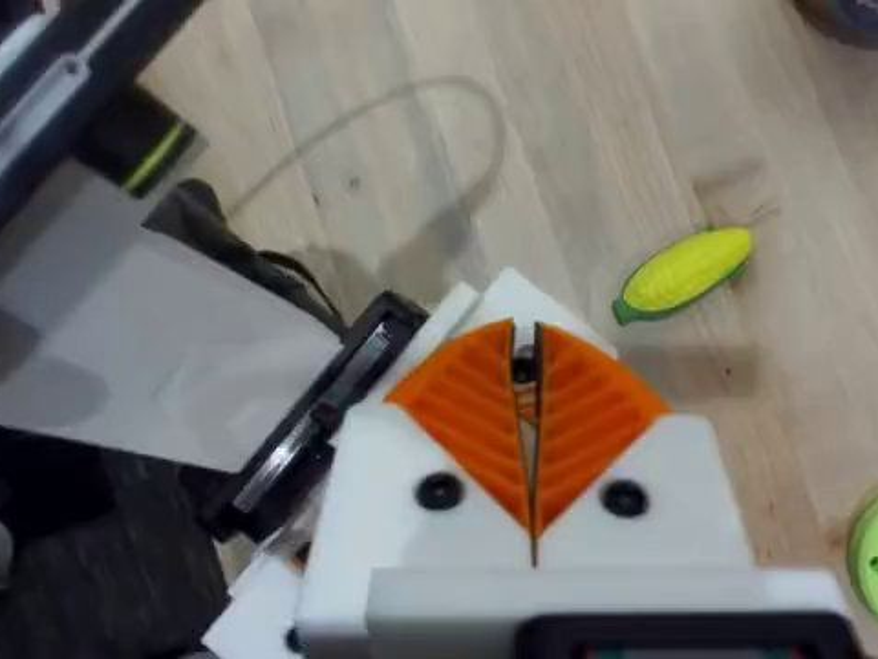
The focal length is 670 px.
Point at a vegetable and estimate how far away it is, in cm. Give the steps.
Location: (683, 275)
Endpoints: (613, 315), (750, 231)
Size in pixels = √((750 - 613)² + (315 - 231)²) = 161 px
Actual size ≈ 9.5 cm
Distance from the camera = focal length · actual size / size in pixels = 670 · 9.5 / 161 = 39.5 cm
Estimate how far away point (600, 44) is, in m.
0.426
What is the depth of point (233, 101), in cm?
43.6
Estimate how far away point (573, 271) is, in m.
0.419
